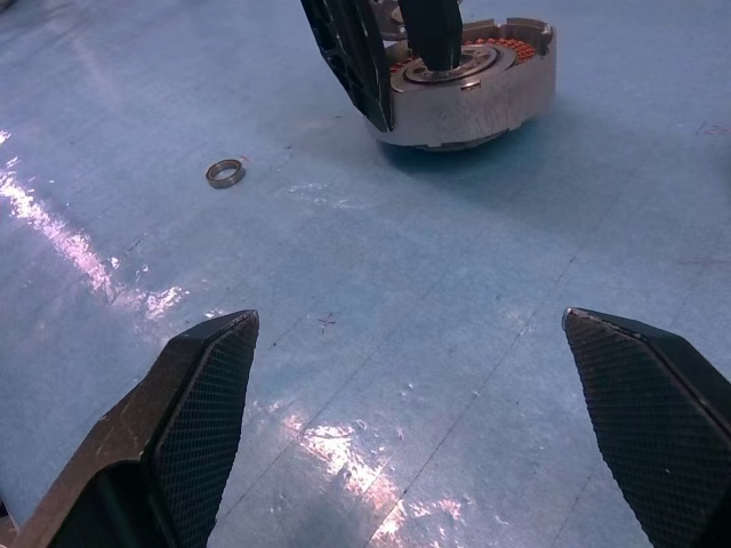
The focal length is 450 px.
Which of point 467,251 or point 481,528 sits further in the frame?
point 467,251

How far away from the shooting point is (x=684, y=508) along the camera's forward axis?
0.065 metres

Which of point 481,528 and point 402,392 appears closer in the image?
point 481,528

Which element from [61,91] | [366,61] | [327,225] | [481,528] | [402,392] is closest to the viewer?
[481,528]

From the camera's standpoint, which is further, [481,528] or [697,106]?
[697,106]

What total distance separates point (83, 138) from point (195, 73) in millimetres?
96

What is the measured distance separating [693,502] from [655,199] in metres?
0.157

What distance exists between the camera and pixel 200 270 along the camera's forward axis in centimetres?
20.4

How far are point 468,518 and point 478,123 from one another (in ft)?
0.505

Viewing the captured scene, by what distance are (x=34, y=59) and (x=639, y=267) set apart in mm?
539

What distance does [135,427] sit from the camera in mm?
59

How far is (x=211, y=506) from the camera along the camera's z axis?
73 millimetres

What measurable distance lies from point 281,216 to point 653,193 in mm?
165

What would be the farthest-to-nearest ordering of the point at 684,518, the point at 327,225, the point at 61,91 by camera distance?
the point at 61,91
the point at 327,225
the point at 684,518

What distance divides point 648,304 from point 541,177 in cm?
7.6

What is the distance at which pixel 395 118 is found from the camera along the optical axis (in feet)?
0.665

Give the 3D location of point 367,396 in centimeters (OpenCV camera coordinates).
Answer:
(0.2, 4.1, 15.2)

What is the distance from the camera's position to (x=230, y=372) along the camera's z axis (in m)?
0.083

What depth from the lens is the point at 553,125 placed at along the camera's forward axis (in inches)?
9.05

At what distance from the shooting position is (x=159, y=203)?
24.2 centimetres

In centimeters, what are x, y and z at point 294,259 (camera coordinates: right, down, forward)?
(-2.9, -0.7, 19.8)

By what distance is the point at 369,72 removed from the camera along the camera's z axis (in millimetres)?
182

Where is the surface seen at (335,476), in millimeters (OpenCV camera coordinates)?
(-8, 61, 136)
